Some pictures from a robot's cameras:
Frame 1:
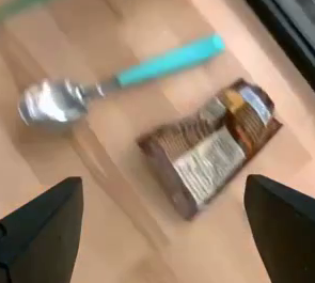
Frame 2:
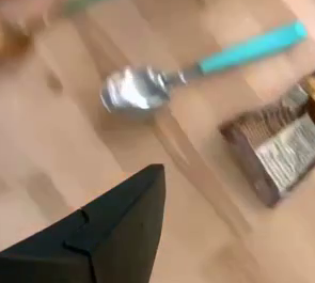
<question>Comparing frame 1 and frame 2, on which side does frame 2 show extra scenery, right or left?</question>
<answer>left</answer>
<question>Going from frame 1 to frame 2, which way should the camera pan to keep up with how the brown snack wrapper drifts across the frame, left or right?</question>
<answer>right</answer>
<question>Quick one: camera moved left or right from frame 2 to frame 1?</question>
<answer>right</answer>
